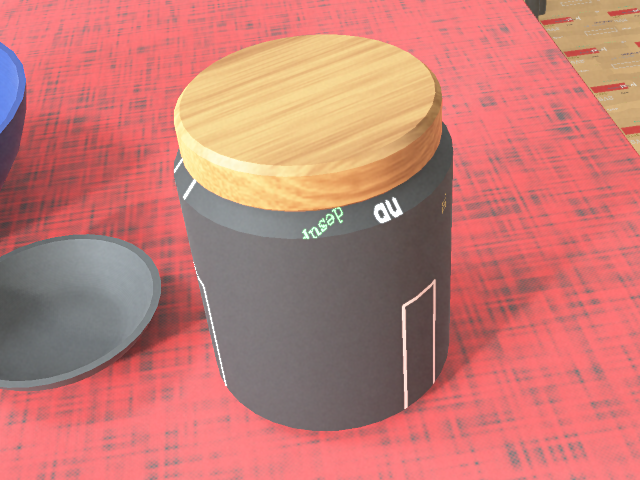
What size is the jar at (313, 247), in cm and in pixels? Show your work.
Real size: about 12.8 cm
Edges: (313, 35), (313, 430)
Size in the image = 430 - 35 = 395 px
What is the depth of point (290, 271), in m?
0.240
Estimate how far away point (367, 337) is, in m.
0.259
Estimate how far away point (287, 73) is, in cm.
26.2
